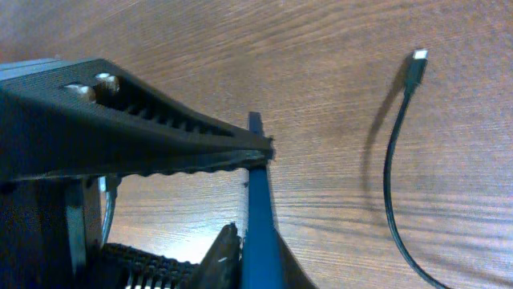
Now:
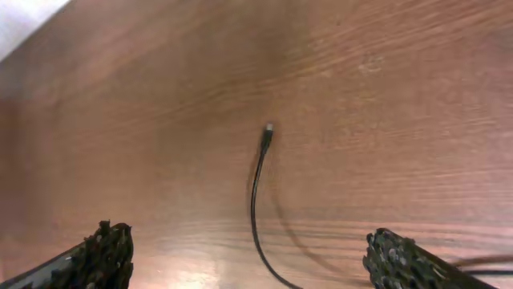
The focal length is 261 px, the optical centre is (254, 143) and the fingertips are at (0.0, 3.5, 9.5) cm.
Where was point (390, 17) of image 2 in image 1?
out of view
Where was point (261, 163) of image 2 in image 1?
[405, 108]
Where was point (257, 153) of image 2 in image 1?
[391, 95]
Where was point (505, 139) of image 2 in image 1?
out of view
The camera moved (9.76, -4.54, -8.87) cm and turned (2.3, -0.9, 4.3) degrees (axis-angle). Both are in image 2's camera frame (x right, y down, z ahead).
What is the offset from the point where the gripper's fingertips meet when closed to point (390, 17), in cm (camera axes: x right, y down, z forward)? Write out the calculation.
Match in image 1: out of view, so can't triangulate
Depth by eye ≈ 21.1 cm
Right of the camera ≈ 11.2 cm
Down from the camera ≈ -10.3 cm
From the fingertips = (right, down, depth) − fingertips = (11.2, -10.3, 21.1) − (0.0, 3.5, 9.5) = (11.2, -13.8, 11.6) cm
Between the fingers? no
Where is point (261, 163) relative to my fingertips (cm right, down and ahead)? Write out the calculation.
Match in image 1: (405, 108)
Lens distortion: small
With the camera's turn undone = (405, 108) rotated by (-2.3, 0.9, -4.3) degrees = (407, 107)
Disparity in x = 407 − 261 = 146 px
Pixels from centre = 407 − 254 = 153 px
Depth = (focal length × move right − pixels from centre × move ahead) / disparity = (261 × 9.76 − 153 × (-8.87)) / 146 = (2547.36 − (-1357.11)) / 146 = 3904.47 / 146 = 26.7 cm
Right of the camera = (x − centre x) × depth / focal length = (261 − 254) × 26.7 / 261 = 0.7 cm
Down from the camera = (y − centre y) × depth / focal length = (163 − 143) × 26.7 / 261 = 2.0 cm
From the fingertips = (right, down, depth) − fingertips = (0.7, 2.0, 26.7) − (0.0, 3.5, 9.5) = (0.7, -1.5, 17.2) cm
Between the fingers? no
